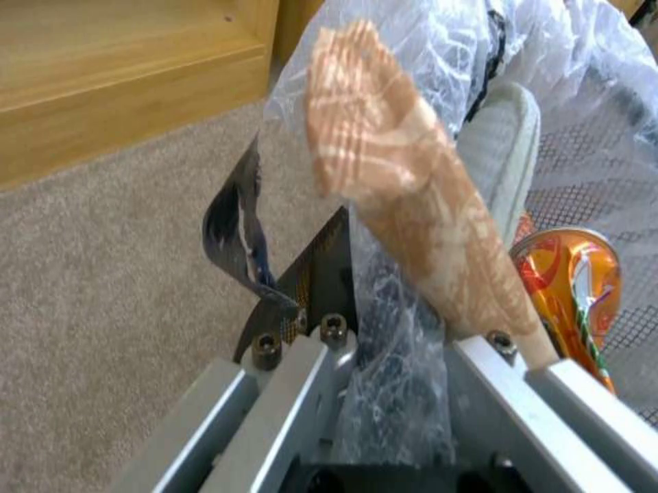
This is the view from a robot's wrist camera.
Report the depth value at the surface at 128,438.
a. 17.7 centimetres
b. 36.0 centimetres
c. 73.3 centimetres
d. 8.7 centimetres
b
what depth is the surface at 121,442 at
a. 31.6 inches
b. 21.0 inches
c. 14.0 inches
c
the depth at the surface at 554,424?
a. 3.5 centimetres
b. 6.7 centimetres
b
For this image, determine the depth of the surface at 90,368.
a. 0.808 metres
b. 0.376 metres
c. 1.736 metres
b
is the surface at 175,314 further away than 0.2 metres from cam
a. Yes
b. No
a
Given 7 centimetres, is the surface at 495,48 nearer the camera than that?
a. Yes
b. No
b
